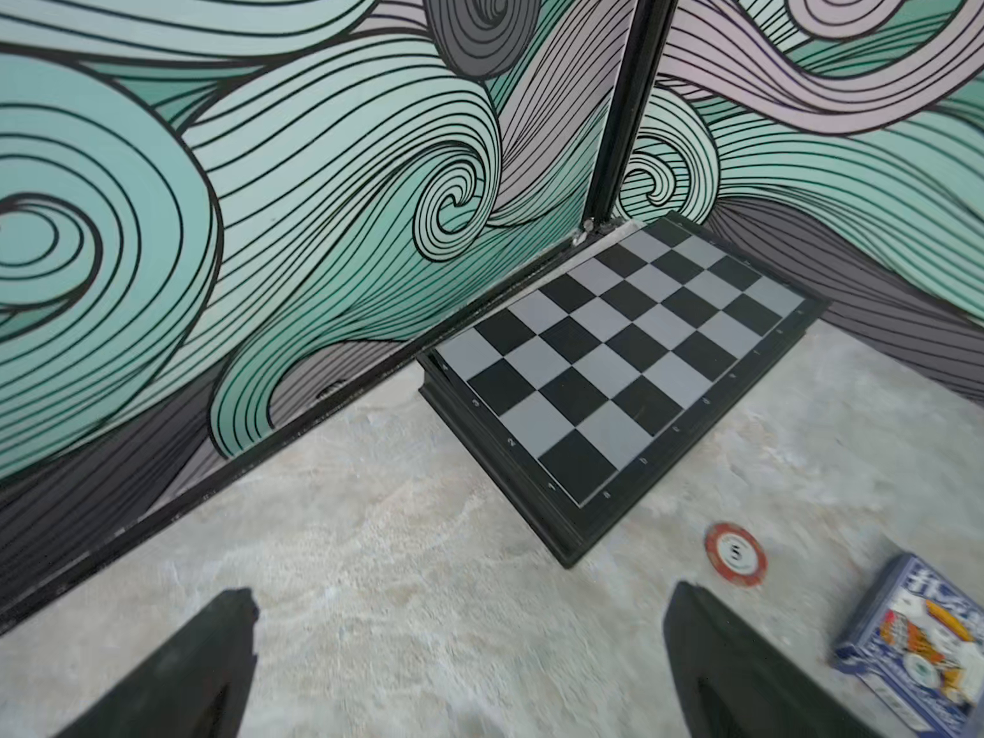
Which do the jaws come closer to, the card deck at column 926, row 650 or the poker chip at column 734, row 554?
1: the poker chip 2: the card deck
1
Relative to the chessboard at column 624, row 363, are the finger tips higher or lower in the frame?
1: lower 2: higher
1
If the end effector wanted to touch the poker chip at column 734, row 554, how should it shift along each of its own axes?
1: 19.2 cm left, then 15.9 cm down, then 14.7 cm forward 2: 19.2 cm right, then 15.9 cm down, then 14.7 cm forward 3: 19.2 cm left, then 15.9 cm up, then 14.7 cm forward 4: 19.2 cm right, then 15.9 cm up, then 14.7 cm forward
2
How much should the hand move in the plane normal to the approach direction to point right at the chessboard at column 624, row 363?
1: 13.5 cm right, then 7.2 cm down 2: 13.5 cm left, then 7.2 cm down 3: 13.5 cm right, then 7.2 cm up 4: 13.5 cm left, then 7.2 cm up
1
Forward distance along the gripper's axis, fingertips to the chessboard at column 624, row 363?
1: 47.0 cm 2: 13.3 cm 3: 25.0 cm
3
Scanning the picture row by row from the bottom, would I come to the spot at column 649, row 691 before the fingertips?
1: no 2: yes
2
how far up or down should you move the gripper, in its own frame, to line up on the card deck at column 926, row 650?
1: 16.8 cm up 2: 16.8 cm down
2
